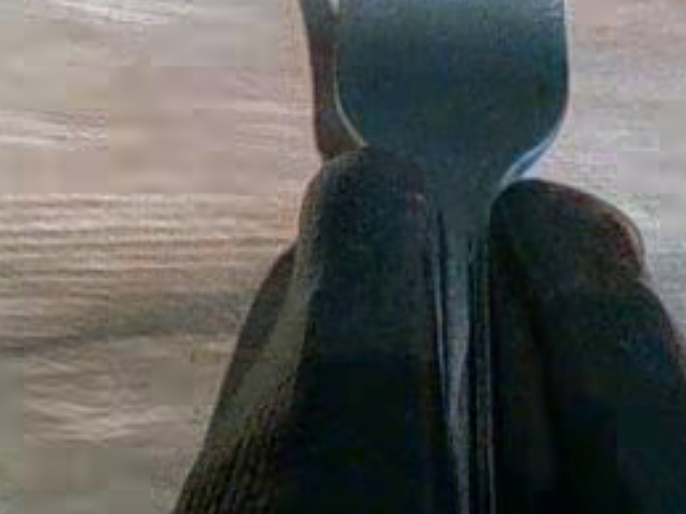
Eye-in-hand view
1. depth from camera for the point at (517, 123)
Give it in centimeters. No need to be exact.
About 12 cm
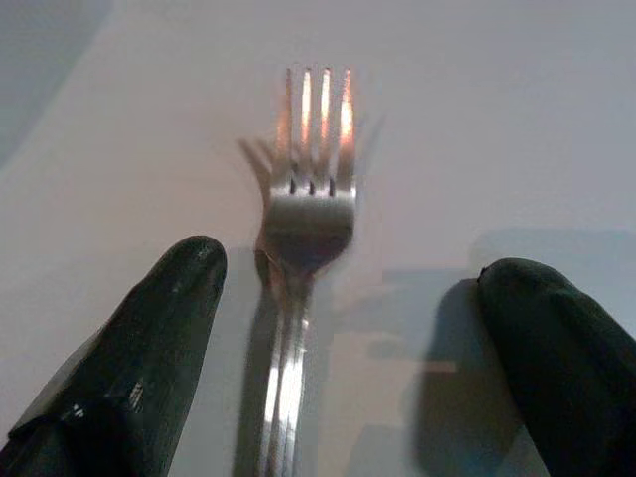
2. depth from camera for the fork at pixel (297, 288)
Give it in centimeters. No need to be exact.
About 10 cm
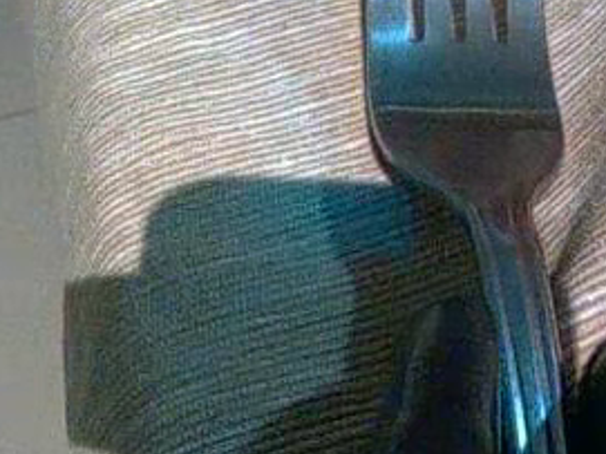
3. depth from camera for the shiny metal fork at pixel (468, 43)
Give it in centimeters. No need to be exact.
About 13 cm
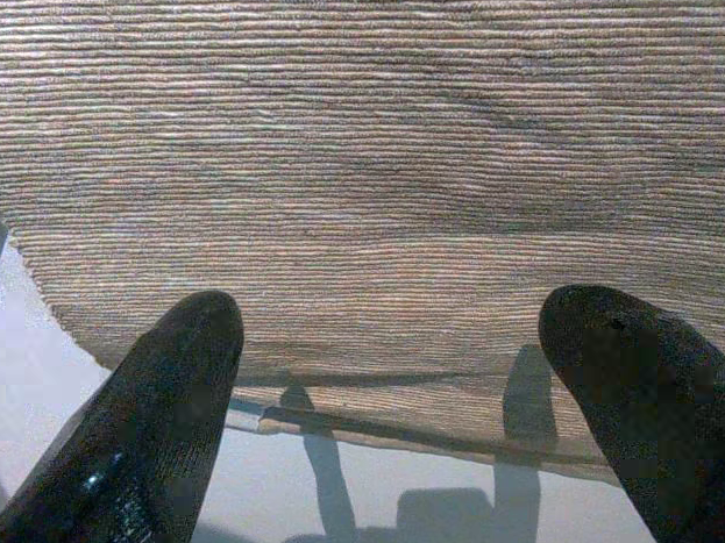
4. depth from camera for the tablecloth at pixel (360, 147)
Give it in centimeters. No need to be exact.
About 10 cm
